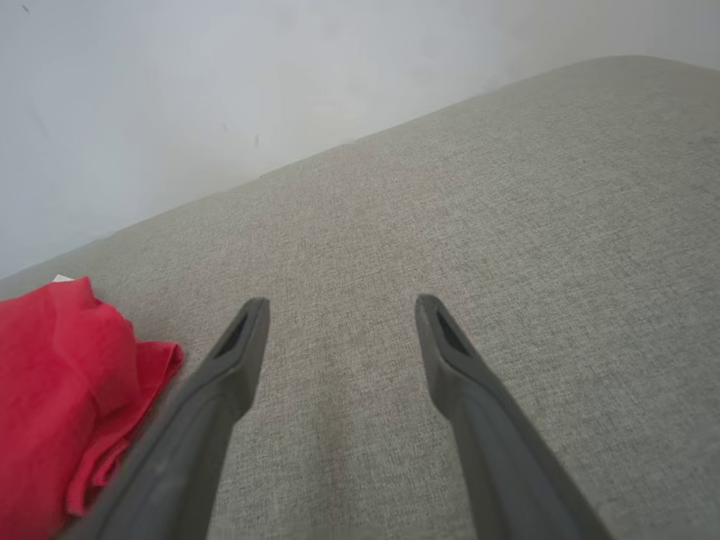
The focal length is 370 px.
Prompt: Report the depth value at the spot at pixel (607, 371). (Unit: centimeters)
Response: approx. 12.7 cm

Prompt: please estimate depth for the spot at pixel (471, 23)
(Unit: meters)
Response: approx. 0.458 m

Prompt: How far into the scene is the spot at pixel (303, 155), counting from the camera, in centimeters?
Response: approx. 53.3 cm

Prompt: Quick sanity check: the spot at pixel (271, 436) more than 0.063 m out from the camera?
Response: yep

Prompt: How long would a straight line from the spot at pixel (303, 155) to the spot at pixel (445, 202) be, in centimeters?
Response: approx. 36.0 cm

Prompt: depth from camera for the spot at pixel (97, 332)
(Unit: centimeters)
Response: approx. 14.9 cm

